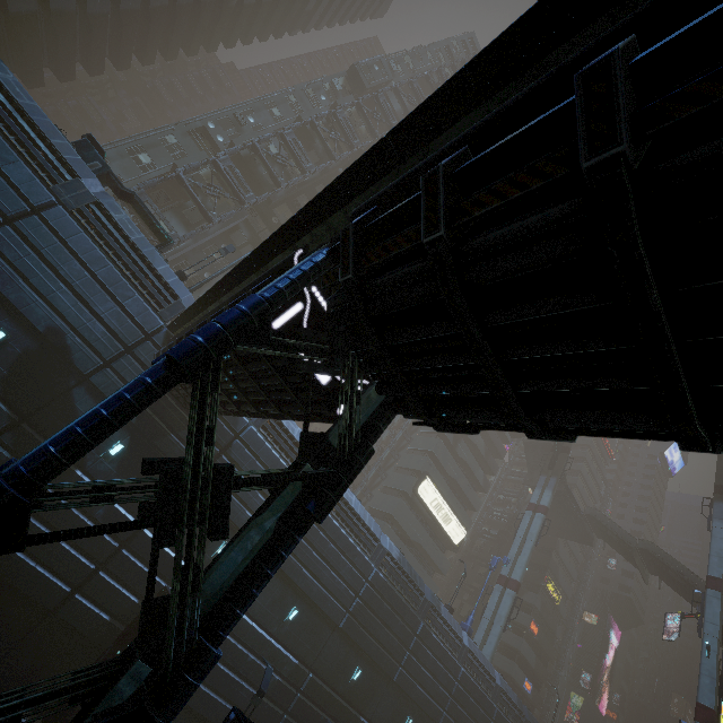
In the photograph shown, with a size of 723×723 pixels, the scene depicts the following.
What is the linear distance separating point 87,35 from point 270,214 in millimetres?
22981

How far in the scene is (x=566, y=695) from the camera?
201 feet

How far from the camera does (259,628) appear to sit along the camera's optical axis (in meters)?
17.5

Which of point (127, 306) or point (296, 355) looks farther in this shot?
point (127, 306)

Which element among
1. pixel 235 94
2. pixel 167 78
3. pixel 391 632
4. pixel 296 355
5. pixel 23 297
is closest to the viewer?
pixel 296 355

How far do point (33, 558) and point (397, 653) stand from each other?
20117 mm

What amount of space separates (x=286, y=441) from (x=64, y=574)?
1009 centimetres

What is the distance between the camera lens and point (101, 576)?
549 inches

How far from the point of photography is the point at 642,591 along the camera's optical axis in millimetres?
71375

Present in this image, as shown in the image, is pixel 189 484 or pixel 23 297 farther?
pixel 23 297

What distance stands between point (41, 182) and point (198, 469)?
1698 cm

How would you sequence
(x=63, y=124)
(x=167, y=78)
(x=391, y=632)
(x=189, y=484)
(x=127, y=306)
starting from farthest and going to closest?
(x=167, y=78), (x=63, y=124), (x=391, y=632), (x=127, y=306), (x=189, y=484)

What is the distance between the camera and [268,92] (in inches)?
2913

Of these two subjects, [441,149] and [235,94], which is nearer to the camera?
[441,149]

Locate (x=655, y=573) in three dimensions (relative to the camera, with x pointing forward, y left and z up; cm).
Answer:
(4450, -3623, -2607)

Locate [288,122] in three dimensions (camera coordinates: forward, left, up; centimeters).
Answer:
(3797, 765, 2509)

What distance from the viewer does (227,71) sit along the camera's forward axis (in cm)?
6594

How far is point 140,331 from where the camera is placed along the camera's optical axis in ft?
51.2

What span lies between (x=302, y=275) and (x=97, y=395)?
13.9 metres

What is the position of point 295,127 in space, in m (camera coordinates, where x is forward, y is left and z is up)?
(35.34, 6.46, 22.92)

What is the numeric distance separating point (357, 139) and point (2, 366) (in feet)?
128

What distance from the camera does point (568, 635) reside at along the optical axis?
2234 inches

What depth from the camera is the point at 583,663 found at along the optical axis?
6319 cm
